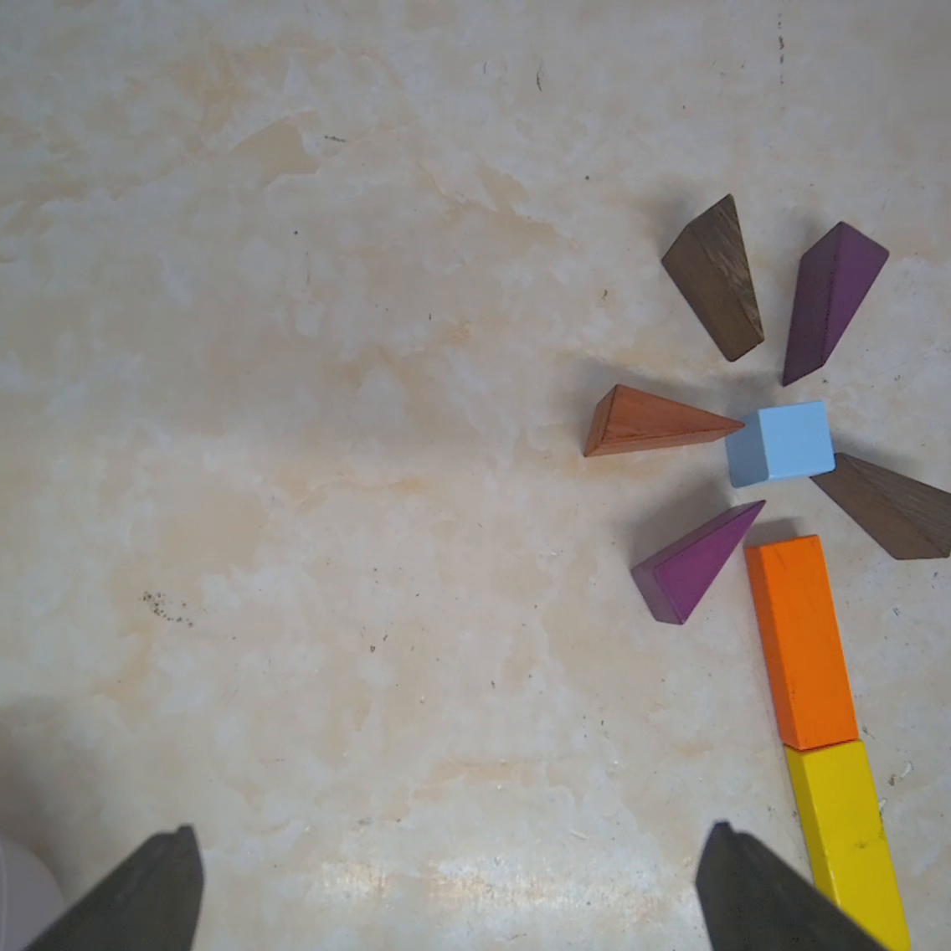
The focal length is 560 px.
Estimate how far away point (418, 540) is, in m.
0.266
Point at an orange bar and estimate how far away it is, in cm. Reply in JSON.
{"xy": [797, 619], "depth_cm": 25.5}
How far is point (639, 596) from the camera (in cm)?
26.7
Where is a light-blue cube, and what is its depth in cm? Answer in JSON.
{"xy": [780, 444], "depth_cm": 24.3}
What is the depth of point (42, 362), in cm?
26.7
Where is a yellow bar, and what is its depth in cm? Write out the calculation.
Pixel: (853, 870)
Endpoints: (810, 858), (886, 840)
Apparent size = sqrt((886 - 810)^2 + (858 - 840)^2) = 78 px
Real size ≈ 3.3 cm
Distance from the camera = focal length * real size / apparent size = 560 * 3.3 / 78 = 23.7 cm
